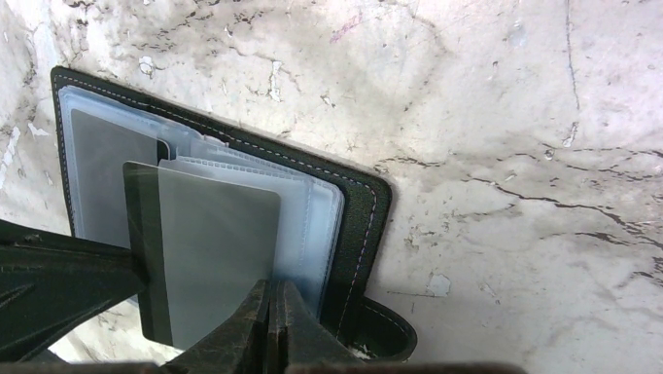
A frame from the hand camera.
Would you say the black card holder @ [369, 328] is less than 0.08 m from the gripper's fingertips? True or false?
true
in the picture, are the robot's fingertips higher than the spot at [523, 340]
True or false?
true
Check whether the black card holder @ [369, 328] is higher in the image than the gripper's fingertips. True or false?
false
